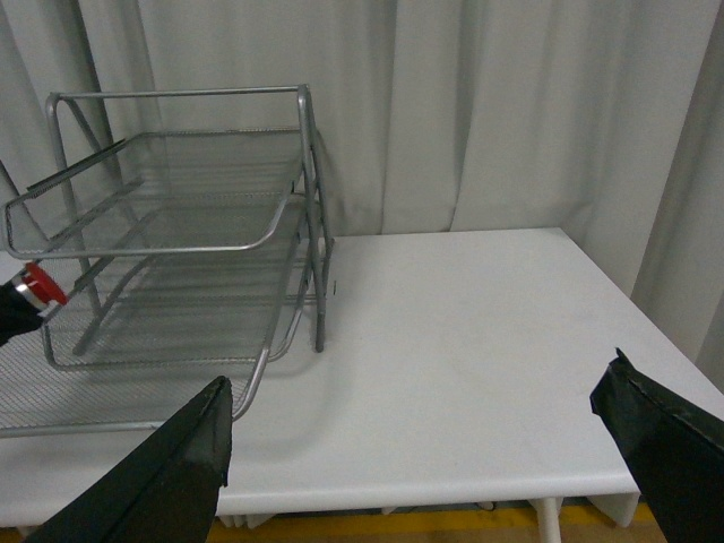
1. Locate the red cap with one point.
(44,284)
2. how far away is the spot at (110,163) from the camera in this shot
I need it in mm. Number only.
585
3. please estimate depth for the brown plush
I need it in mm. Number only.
Not in view
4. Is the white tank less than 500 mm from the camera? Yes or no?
Not in the image
